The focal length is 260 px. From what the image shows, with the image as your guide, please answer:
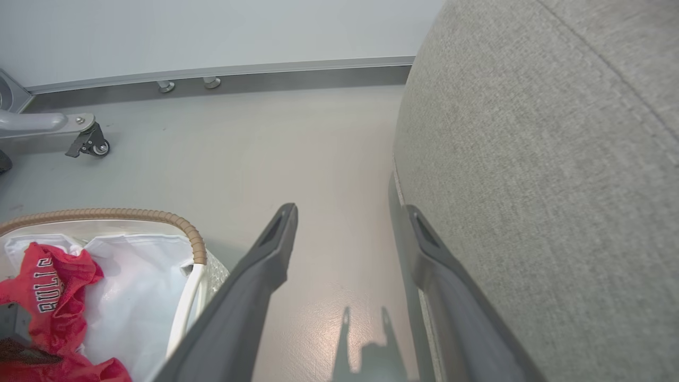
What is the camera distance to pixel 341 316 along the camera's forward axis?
1.150 feet

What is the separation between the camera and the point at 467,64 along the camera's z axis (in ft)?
0.53

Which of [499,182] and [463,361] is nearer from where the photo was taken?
[463,361]

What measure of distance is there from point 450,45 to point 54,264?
454mm

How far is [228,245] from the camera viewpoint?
408mm

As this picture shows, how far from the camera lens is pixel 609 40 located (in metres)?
0.10

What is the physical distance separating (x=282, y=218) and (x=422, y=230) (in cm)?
5.1

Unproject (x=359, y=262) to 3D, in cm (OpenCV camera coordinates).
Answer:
(3.1, 10.8, 38.6)

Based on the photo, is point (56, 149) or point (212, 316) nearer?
point (212, 316)

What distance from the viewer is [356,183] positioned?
1.497 feet

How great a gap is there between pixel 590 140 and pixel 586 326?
70 millimetres

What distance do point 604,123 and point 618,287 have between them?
0.06 m

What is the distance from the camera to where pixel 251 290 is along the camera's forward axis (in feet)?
0.23

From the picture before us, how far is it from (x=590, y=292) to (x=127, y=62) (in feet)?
2.36

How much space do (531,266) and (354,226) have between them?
1.018 ft

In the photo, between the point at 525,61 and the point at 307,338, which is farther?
the point at 307,338

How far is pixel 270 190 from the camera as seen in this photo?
0.46 metres

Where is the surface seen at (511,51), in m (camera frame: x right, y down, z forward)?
(0.092, -0.075, 0.136)

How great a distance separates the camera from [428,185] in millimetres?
207

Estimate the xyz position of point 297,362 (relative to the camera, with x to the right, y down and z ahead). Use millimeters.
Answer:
(-52, 219, 326)

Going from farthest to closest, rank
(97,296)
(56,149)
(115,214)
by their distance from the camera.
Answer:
(56,149) → (97,296) → (115,214)

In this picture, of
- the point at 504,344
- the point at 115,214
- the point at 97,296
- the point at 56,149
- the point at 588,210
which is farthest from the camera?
the point at 56,149

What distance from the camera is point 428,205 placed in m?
0.21
